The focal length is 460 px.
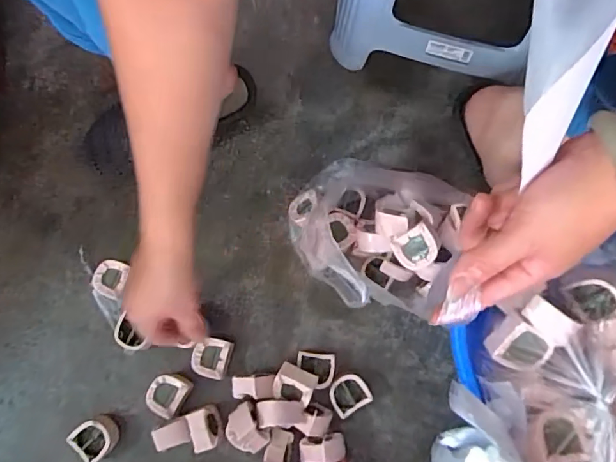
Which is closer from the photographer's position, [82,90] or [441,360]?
[441,360]

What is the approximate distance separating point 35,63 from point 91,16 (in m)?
0.40

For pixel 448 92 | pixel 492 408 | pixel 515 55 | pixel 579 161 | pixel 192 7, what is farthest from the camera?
pixel 448 92

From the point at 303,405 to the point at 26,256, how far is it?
427 millimetres

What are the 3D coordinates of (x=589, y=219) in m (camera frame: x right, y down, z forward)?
(0.156, -0.006, 0.255)

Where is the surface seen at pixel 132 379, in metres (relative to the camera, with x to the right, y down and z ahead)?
(-0.225, 0.191, 0.592)

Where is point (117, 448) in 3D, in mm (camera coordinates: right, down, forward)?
(-234, 269, 568)

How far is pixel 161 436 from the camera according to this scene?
20.89 inches

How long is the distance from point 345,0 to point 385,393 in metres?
0.50

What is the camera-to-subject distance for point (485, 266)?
286mm

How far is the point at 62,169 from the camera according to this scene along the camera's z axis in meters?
0.66

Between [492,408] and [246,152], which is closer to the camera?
[492,408]

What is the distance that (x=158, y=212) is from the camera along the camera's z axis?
37.8 centimetres

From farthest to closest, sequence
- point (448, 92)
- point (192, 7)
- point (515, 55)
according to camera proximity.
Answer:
1. point (448, 92)
2. point (515, 55)
3. point (192, 7)

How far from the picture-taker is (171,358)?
59.7 centimetres

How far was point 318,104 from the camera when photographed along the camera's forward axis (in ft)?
2.20

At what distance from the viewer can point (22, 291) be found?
623mm

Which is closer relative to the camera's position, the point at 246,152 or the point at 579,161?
the point at 579,161

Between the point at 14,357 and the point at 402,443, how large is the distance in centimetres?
51.1

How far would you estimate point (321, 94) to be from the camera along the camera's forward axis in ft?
2.21

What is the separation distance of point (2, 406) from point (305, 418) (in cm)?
38.9

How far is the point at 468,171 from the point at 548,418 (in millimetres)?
325

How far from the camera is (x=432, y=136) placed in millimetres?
642
